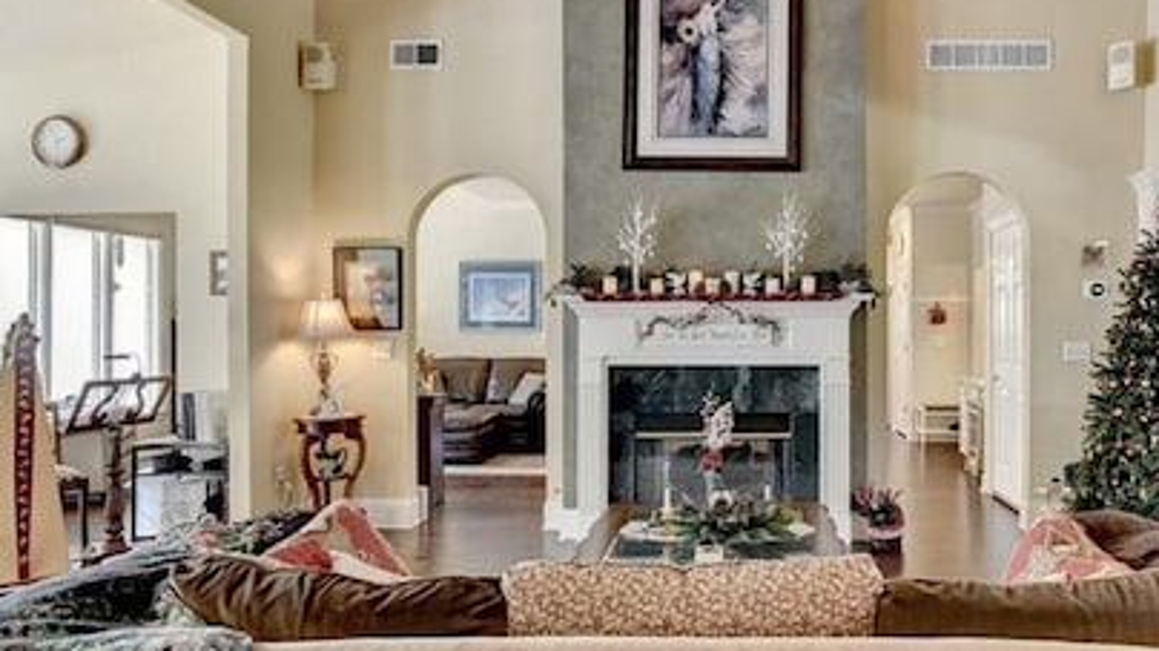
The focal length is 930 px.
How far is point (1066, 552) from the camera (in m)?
2.33
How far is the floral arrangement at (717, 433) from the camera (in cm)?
430.9
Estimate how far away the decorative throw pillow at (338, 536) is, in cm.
251.5
